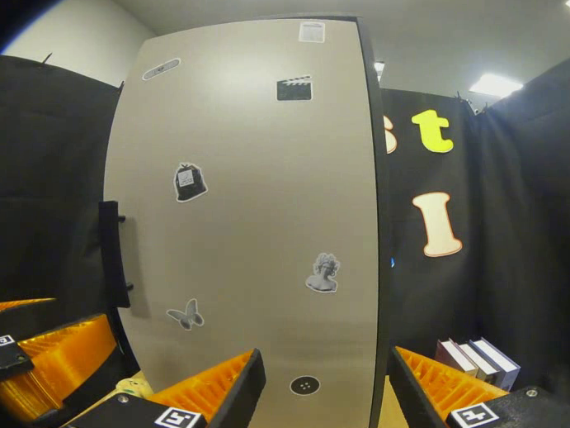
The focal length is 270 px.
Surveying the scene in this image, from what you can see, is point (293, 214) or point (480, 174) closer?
point (293, 214)

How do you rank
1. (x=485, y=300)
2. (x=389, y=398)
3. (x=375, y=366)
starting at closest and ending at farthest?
1. (x=375, y=366)
2. (x=389, y=398)
3. (x=485, y=300)

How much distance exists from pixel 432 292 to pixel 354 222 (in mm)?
751

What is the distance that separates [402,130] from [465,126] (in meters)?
0.396

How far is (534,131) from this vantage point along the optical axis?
0.642m

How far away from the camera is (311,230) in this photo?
273 millimetres

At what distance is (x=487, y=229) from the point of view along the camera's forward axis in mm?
825

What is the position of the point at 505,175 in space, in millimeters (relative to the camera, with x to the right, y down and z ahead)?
(915, -214, 818)

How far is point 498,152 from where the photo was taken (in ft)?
2.856

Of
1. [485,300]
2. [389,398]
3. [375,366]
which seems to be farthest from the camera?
[485,300]

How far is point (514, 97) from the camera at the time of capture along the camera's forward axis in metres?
0.740

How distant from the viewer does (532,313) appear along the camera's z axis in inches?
21.59

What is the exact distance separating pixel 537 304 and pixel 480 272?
0.297 metres

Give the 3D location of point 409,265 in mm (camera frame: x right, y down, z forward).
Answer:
(436, 203, 836)

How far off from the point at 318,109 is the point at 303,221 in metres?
0.147

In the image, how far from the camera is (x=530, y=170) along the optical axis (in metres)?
0.679

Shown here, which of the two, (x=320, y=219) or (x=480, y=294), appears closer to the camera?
(x=320, y=219)

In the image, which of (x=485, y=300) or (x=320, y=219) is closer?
(x=320, y=219)

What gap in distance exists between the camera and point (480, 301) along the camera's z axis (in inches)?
30.18

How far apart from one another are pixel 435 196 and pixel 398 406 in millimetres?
874

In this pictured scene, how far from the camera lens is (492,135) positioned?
91.9 centimetres

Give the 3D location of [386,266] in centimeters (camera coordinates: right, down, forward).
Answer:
(11.4, 6.7, 27.6)

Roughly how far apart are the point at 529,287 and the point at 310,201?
3.088 feet
